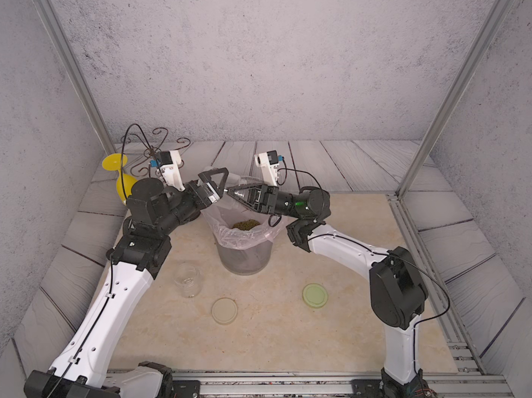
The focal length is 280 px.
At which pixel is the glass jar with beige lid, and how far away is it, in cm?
(189, 283), 86.7 cm
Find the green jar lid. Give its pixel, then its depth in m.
(314, 294), 0.926 m
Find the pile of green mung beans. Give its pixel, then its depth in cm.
(250, 223), 102.8 cm
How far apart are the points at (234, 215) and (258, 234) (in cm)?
23.4
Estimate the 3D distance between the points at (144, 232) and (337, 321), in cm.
65.7
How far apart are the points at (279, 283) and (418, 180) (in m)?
0.73
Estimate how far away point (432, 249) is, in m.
1.09
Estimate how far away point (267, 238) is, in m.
0.80
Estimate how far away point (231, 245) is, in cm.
80.7
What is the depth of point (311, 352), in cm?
81.9
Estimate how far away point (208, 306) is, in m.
0.91
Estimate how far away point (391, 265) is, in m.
0.56
